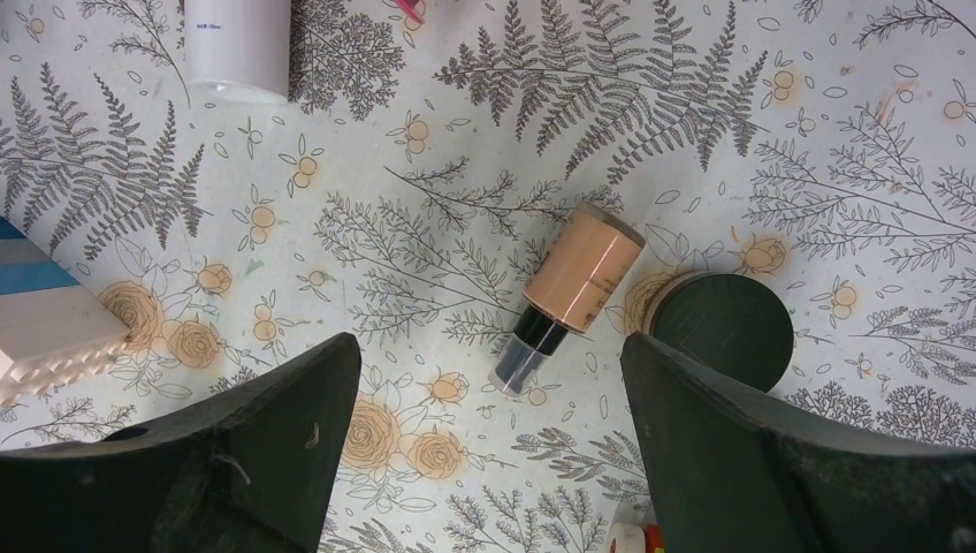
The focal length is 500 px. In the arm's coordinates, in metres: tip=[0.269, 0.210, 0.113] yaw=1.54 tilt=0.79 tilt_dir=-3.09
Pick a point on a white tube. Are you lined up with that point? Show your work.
White tube: pixel (238, 29)
Where the gripper would land, going straight down: (511, 299)
Offset right in the picture: about -0.115 m
Offset up in the picture: about 0.123 m
Picture right, in the arm's axes = (cos(yaw), sin(yaw)) = (cos(1.54), sin(1.54)) = (0.031, 1.000)
Picture up, in the arm's axes = (-sin(yaw), cos(yaw)) = (-1.000, 0.031)
Move = offset right * picture right + offset up * picture up = -0.115 * (0.031, 1.000) + 0.123 * (-1.000, 0.031) = (-0.127, -0.111) m
New position = tip + move = (0.269, 0.210) + (-0.127, -0.111) = (0.142, 0.099) m
Distance to move = sqrt((-0.127)^2 + (-0.111)^2) = 0.169 m
Lined up (within 0.02 m)? 0.169 >= 0.02, so no
